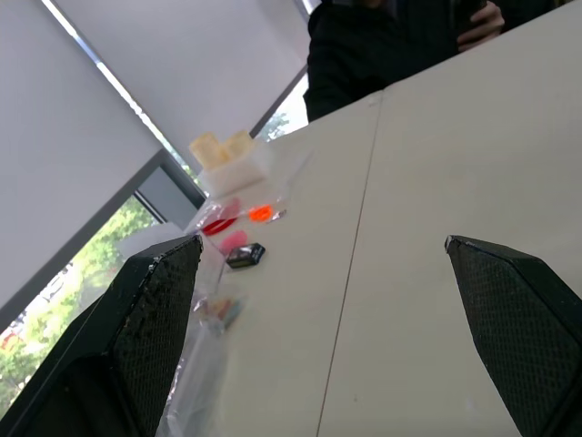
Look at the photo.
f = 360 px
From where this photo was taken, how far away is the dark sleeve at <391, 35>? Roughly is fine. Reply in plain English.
The distance between the lens and the dark sleeve at <391, 35> is 89 cm.
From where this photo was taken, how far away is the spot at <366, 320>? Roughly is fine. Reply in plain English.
The distance between the lens and the spot at <366, 320> is 29 cm.
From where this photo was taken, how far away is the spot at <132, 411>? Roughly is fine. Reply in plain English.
The distance between the lens and the spot at <132, 411> is 6 cm.
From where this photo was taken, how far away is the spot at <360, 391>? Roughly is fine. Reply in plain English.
The distance between the lens and the spot at <360, 391> is 25 cm.
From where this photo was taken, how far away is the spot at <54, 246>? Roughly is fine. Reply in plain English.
The distance between the lens and the spot at <54, 246> is 71 cm.
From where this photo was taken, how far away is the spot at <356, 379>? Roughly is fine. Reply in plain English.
The distance between the lens and the spot at <356, 379> is 26 cm.
